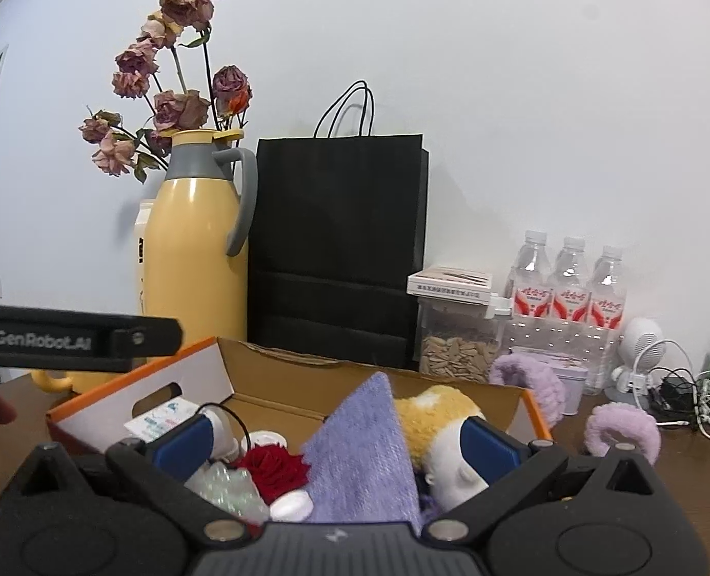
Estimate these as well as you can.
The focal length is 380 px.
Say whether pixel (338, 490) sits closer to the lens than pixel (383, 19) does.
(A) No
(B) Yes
B
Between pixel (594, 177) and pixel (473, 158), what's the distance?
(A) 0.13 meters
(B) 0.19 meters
B
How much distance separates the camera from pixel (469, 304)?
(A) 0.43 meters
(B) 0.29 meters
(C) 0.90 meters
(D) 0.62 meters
A
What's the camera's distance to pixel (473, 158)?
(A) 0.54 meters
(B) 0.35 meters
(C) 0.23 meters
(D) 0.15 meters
A
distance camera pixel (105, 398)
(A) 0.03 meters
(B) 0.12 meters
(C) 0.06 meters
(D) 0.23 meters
D
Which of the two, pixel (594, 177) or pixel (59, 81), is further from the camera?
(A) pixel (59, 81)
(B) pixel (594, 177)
A
